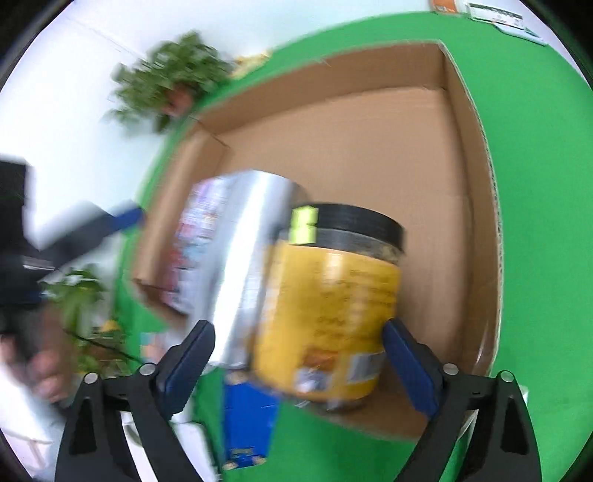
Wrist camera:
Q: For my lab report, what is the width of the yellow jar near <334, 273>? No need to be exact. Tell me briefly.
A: roughly 0.07 metres
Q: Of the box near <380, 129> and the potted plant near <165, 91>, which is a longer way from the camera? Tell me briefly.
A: The potted plant.
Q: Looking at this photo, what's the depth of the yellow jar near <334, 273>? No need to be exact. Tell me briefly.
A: Estimated at 0.11 metres.
